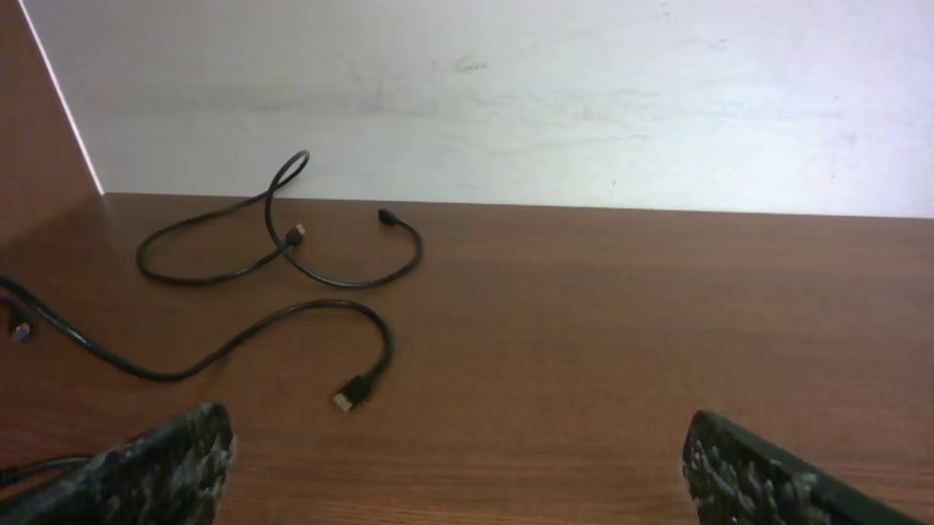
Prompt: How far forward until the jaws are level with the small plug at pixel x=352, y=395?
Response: 183 millimetres

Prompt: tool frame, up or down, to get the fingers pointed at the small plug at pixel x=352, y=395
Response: down

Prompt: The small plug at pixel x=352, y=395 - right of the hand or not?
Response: nope

